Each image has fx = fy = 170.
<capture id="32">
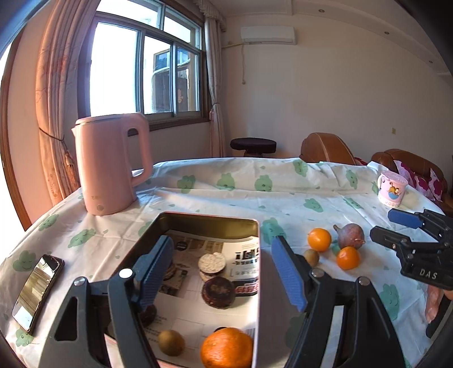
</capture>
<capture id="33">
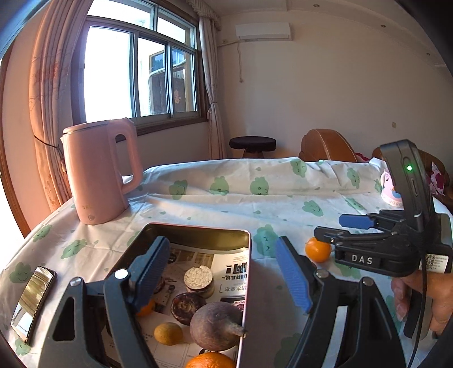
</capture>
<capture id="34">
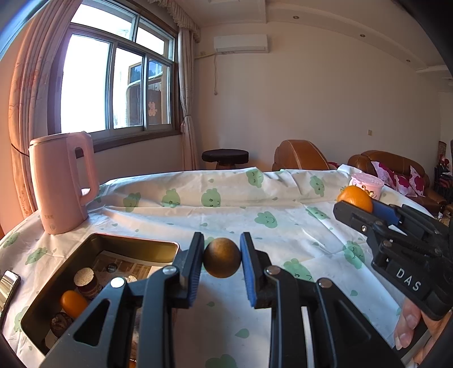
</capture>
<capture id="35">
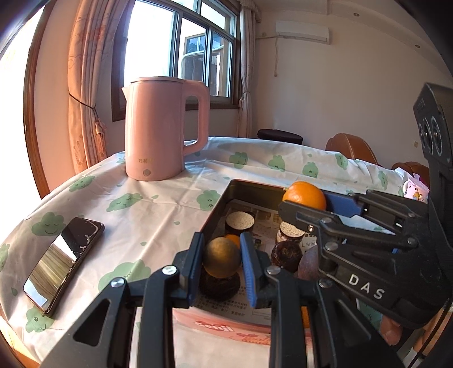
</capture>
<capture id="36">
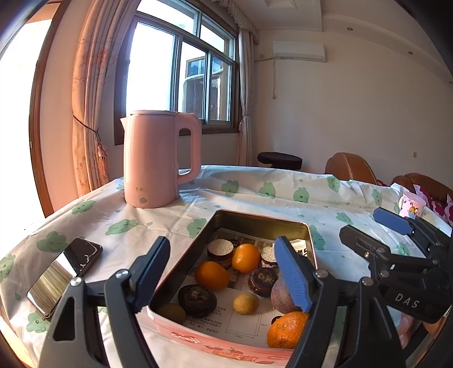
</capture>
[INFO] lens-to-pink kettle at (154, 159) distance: 34 cm
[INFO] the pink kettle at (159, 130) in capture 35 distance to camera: 31 cm
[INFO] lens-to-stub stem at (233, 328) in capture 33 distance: 10 cm
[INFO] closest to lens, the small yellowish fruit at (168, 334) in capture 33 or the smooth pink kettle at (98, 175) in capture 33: the small yellowish fruit
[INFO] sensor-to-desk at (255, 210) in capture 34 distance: 37 cm
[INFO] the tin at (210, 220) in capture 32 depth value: 25 cm
